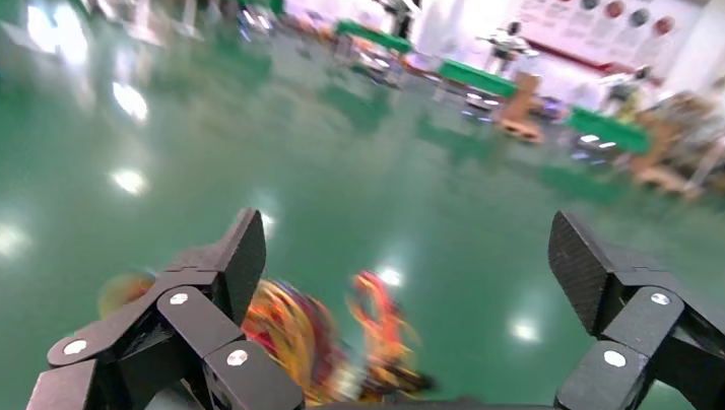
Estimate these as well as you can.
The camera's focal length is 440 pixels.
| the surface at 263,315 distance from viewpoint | 294 mm |
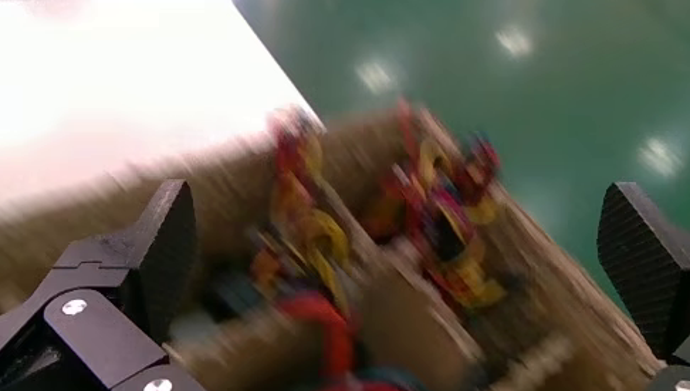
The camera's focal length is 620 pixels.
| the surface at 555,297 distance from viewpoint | 376 mm |
